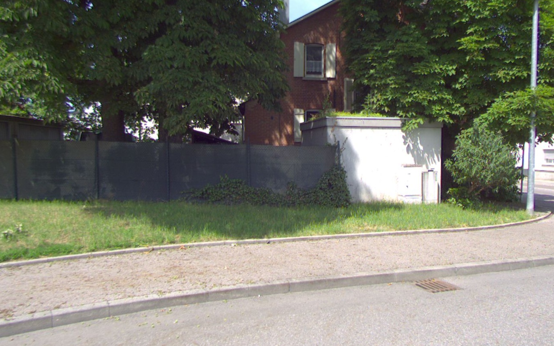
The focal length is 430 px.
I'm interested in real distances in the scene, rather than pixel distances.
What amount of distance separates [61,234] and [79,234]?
10.2 inches

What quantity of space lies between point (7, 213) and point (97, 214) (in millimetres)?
1683

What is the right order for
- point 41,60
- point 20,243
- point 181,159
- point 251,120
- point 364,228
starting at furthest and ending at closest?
point 251,120 > point 181,159 > point 41,60 > point 364,228 > point 20,243

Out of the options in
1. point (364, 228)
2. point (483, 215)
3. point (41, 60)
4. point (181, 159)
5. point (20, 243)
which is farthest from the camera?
point (181, 159)

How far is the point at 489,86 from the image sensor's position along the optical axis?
13006mm

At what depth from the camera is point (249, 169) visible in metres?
10.6

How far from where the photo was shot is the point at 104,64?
30.2 feet

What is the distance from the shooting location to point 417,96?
39.3ft

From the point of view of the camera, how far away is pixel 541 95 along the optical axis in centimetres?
1036

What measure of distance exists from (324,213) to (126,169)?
16.7 ft

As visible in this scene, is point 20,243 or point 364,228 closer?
point 20,243

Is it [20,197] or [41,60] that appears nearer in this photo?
[41,60]

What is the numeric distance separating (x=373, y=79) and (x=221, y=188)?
566cm

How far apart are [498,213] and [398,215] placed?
2860mm

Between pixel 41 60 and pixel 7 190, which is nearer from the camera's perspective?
pixel 41 60

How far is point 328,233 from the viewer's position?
295 inches

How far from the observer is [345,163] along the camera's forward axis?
12180 millimetres

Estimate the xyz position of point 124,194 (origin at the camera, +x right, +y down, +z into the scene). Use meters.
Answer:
(-3.83, 0.53, 10.73)

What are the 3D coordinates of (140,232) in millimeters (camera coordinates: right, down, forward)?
(-2180, 908, 6813)

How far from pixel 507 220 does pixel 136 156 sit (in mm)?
8781

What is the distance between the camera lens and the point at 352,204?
413 inches

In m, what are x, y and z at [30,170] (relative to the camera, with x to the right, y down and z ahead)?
(-6.23, -0.05, 10.83)

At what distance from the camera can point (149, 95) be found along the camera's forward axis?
910 cm
